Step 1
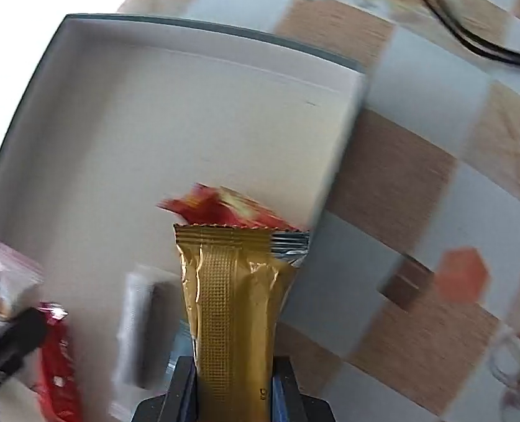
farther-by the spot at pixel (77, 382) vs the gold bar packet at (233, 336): 0.112 m
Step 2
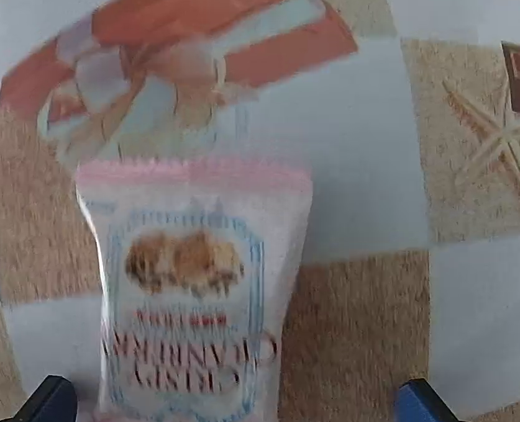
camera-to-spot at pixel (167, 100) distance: 0.116 m
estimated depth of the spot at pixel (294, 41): 0.118 m
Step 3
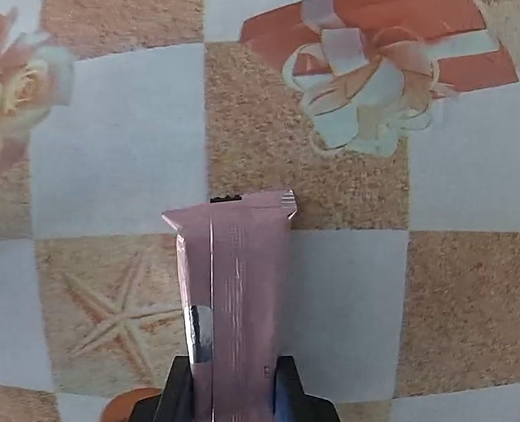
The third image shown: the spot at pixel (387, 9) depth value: 0.242 m
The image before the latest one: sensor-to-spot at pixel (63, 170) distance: 0.114 m
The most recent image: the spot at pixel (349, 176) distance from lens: 0.248 m
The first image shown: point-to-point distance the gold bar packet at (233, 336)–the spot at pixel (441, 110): 0.183 m
